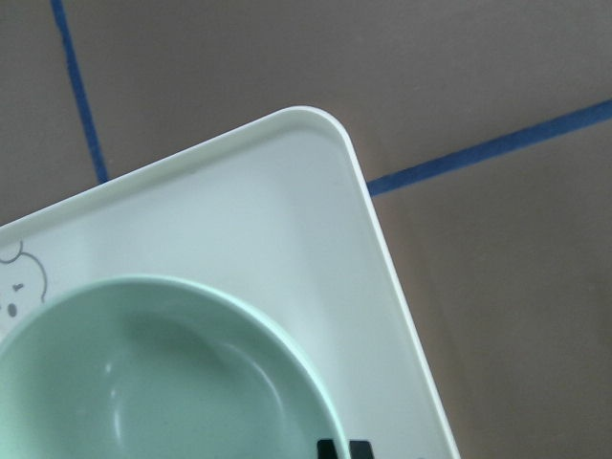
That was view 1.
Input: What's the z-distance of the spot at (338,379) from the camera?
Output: 26.8 cm
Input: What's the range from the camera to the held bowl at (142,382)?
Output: 21.2 cm
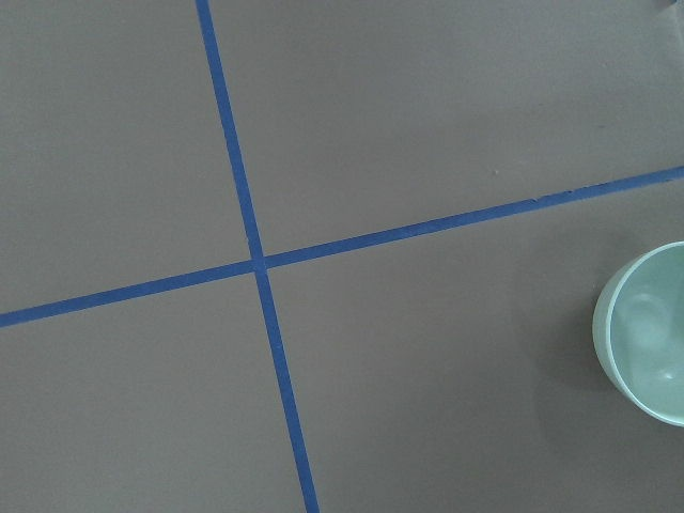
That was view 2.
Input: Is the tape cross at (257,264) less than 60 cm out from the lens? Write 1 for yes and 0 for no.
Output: 1
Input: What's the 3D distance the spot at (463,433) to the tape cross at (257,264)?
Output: 21.6 cm
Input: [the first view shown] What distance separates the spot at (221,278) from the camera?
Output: 29.1 cm
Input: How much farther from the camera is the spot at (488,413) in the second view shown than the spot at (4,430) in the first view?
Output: 21.3 cm
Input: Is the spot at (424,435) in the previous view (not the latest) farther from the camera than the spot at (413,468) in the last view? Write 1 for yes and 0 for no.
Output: 0
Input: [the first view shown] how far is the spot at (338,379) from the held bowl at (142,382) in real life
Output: 11.4 cm
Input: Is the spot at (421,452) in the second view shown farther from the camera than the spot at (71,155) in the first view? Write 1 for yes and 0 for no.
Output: 1
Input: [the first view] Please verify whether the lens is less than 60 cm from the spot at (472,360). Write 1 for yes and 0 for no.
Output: 1
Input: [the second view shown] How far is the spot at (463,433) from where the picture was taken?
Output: 40.3 cm
